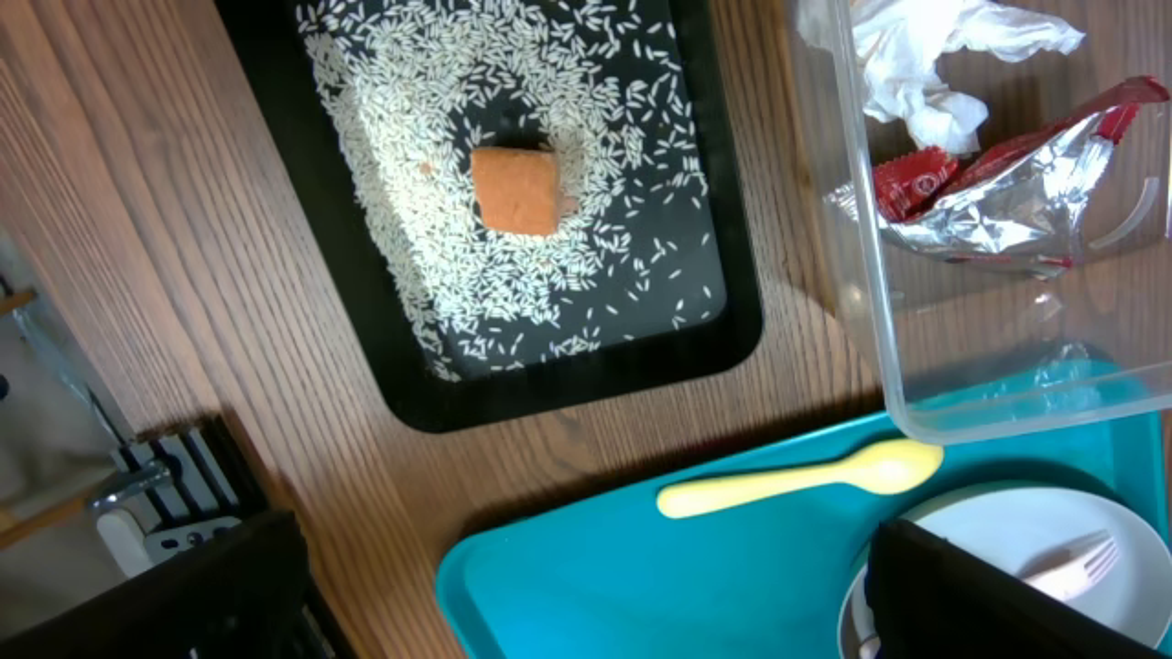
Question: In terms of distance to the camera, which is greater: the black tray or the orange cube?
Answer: The black tray.

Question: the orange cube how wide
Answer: Roughly 4 cm.

